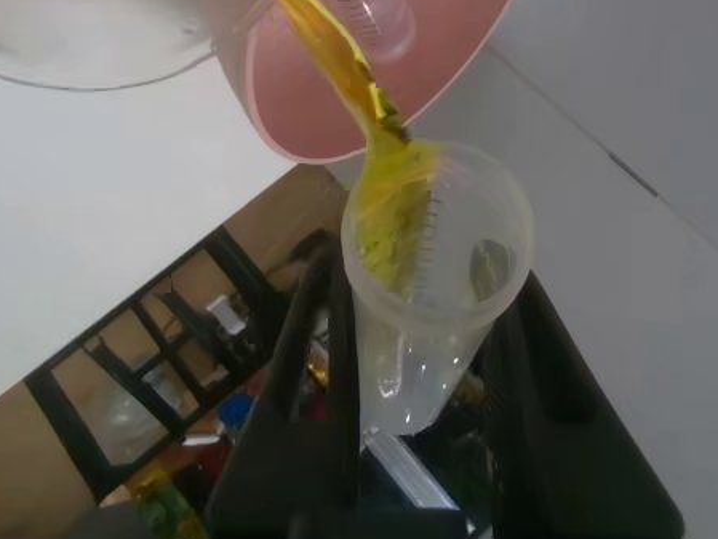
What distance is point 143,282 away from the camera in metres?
0.358

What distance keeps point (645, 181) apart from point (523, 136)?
104mm

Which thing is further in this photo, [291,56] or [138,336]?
[138,336]

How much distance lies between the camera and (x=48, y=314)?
316 millimetres

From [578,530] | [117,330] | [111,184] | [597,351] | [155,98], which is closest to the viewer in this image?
[578,530]

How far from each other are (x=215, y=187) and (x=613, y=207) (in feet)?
0.962

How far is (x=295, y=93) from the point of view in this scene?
247mm

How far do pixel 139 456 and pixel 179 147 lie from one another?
711 millimetres

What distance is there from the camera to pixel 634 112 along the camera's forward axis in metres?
0.330

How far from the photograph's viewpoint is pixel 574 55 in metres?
0.339

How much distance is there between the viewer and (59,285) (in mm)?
302

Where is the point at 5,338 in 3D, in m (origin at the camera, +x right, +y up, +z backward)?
(-0.206, -0.040, -0.305)

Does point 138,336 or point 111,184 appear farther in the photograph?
point 138,336

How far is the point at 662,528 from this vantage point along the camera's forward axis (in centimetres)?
6.4

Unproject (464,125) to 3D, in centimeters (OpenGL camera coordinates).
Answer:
(9.5, 12.9, -46.5)

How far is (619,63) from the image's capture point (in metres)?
0.312

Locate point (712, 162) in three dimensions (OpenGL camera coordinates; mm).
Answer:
(212, 64, -304)

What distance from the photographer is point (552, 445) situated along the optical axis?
75 mm

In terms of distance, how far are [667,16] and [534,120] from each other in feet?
0.480

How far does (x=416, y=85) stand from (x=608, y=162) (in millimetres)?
192

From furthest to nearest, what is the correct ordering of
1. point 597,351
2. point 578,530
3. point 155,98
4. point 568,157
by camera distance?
point 597,351, point 568,157, point 155,98, point 578,530

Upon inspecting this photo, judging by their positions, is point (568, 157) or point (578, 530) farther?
point (568, 157)

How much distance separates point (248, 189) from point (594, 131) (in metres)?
0.251
